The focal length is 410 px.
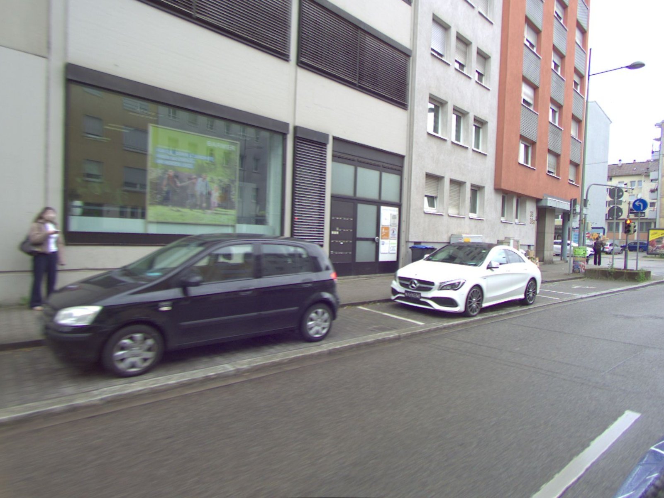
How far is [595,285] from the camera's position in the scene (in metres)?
14.5

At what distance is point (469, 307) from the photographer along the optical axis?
8.02 metres

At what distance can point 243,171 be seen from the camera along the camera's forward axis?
1449 cm

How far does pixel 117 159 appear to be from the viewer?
13.5 meters

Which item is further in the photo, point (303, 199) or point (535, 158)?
point (535, 158)

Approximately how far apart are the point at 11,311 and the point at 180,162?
13.2 feet

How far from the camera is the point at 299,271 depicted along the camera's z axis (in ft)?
18.9

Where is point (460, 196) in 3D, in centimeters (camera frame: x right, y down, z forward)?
(527, -207, 1693)

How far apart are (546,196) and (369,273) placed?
1408 centimetres

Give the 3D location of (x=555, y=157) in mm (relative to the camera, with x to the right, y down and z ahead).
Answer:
(12847, -5068, 23572)

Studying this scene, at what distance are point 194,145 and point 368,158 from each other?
225 inches

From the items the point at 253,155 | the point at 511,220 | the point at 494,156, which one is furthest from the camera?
the point at 511,220

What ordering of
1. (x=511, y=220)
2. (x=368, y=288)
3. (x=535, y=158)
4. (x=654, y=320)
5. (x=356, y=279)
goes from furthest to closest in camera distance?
(x=535, y=158) → (x=511, y=220) → (x=356, y=279) → (x=368, y=288) → (x=654, y=320)

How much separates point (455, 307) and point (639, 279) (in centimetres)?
1383

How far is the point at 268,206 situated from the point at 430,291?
4.99 meters

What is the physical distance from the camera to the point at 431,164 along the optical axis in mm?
14948

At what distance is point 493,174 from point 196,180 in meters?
14.0

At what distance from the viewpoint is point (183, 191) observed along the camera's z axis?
8.90 metres

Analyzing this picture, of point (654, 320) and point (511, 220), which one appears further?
point (511, 220)

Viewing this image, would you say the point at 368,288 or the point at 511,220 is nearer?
the point at 368,288

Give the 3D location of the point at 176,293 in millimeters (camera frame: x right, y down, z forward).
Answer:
(-1718, 474, 4578)

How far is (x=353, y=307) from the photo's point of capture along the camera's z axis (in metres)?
8.38

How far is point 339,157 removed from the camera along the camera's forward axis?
12.0m
